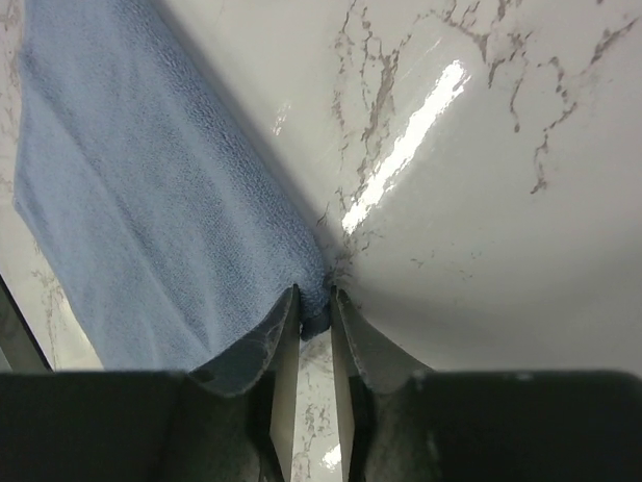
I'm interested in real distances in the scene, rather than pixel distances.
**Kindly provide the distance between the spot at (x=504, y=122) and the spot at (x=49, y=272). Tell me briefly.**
Close to 382 mm.

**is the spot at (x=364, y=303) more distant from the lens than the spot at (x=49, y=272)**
Nope

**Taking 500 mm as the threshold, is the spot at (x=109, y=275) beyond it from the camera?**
Nope

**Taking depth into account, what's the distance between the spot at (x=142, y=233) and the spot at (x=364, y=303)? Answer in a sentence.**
The distance is about 134 mm.

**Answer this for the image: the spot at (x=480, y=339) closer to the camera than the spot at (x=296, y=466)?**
Yep

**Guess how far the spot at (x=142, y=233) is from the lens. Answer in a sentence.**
The depth is 216 mm.

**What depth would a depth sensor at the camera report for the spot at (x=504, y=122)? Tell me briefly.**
Estimated at 105 mm.

